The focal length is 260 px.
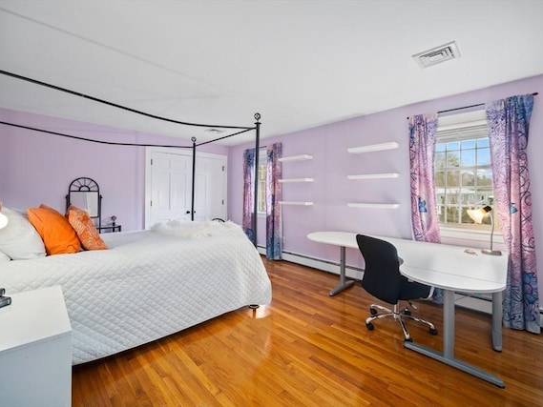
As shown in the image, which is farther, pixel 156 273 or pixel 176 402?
pixel 156 273

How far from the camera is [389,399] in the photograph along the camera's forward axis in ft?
5.15

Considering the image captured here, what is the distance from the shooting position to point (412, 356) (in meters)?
2.00

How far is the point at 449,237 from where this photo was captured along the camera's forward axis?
117 inches

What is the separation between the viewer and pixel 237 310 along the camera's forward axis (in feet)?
9.18

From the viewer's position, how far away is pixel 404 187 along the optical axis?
328 cm

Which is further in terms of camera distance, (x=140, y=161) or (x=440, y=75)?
(x=140, y=161)

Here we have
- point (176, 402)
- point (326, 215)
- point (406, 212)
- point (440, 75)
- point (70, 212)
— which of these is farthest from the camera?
point (326, 215)

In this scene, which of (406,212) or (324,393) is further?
(406,212)

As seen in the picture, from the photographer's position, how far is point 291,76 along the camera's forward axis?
2.48 metres

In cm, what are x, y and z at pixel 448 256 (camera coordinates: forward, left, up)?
(236, -163, -49)

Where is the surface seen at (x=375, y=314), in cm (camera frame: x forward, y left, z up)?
(260, -106, -113)

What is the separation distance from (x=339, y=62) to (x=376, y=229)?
2.26m

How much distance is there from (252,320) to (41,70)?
307cm

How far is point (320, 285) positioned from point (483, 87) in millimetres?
2948

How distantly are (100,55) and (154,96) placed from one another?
2.89ft

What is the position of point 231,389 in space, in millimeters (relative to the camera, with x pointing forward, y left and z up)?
(1654, 259, -1199)

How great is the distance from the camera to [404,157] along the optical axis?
329 cm

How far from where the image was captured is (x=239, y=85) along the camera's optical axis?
2.69 metres

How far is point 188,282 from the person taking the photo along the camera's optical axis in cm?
222

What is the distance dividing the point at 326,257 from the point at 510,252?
7.33 ft

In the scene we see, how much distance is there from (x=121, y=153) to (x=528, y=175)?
5388 mm

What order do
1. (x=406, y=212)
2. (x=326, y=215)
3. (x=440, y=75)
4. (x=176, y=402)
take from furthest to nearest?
(x=326, y=215) > (x=406, y=212) > (x=440, y=75) > (x=176, y=402)
